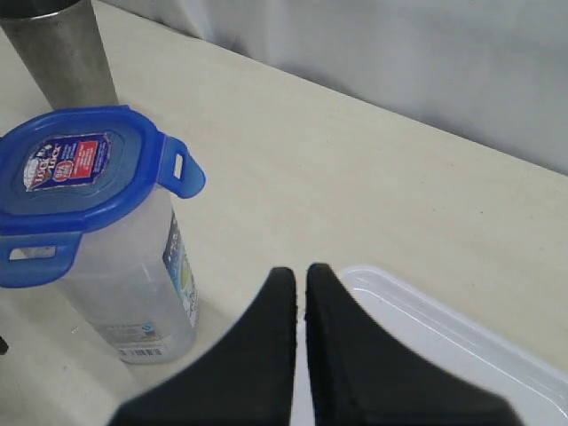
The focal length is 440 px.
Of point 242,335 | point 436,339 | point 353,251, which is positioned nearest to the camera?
point 242,335

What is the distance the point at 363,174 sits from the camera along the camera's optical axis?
47.7 cm

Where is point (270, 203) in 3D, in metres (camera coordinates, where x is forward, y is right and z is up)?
(0.446, -0.013, -0.007)

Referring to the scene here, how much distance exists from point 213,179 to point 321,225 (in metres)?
0.130

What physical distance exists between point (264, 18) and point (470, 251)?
1.255 ft

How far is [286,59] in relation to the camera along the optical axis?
1.967 ft

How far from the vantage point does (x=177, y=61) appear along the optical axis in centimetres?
63.0

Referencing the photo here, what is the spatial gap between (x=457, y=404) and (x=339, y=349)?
0.023m

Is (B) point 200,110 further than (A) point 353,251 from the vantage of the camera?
Yes

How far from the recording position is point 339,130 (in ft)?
1.738

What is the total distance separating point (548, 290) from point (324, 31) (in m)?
0.366

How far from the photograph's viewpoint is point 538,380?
1.032 ft

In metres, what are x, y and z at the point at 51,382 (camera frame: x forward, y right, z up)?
(0.324, -0.169, -0.137)

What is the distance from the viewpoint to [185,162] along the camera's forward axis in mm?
237

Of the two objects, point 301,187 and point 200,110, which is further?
point 200,110

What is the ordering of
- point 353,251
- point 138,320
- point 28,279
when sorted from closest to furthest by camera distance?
point 28,279
point 138,320
point 353,251

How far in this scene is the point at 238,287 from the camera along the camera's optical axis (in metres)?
0.378

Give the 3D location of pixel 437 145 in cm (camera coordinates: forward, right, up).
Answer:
(51.0, 18.0, 5.9)

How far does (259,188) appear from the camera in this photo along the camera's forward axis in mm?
460

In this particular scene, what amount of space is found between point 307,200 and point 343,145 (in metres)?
0.097

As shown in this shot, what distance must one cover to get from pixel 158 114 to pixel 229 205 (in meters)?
0.182

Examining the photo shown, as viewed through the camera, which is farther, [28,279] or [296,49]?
[296,49]

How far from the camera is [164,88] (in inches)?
23.06
